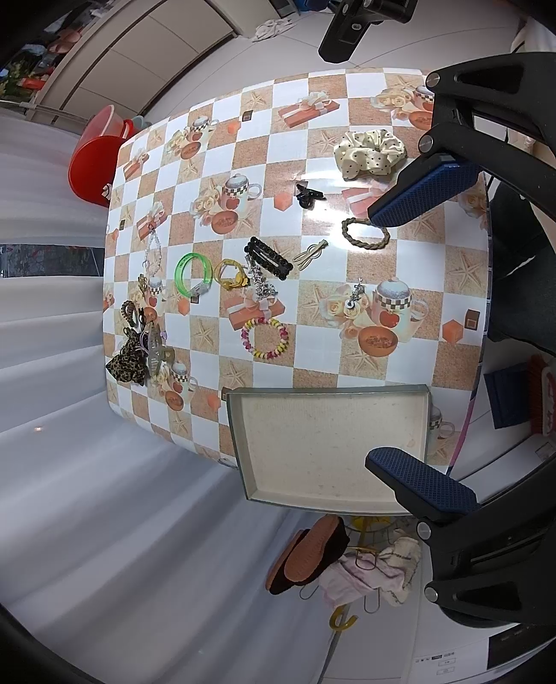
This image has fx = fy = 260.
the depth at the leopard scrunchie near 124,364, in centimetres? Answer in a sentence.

It's about 47.6 centimeters away.

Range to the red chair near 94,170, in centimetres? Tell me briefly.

Maybe 70.1 centimeters.

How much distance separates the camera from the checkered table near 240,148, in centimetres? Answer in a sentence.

It's roughly 36.5 centimeters from the lens.

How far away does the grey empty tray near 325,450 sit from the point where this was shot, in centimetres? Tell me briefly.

About 38.0 centimeters from the camera.

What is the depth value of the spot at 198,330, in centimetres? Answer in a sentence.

It's 44.0 centimeters away.

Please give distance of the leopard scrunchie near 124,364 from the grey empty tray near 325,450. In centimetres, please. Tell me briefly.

About 43.2 centimeters, straight-line.

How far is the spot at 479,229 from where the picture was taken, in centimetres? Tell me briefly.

Maybe 26.6 centimeters.

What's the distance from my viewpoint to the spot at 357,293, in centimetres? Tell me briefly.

Looks like 34.1 centimeters.

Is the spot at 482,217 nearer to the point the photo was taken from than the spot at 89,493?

yes

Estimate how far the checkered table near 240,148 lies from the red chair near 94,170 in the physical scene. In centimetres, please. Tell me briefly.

Best guess: 89.7 centimeters.

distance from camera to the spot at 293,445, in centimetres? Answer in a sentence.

I'd estimate 39.7 centimeters.

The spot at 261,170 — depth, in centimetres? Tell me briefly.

Looks like 36.0 centimeters.

